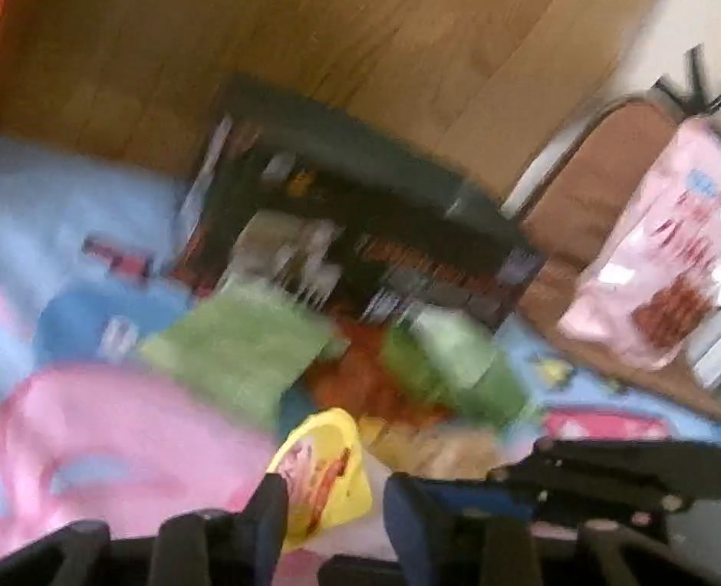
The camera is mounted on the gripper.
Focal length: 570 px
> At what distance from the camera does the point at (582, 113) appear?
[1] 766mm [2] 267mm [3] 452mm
3
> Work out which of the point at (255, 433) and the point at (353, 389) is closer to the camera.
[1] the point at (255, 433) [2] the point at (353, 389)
1
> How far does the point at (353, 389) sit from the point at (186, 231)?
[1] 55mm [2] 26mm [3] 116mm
3
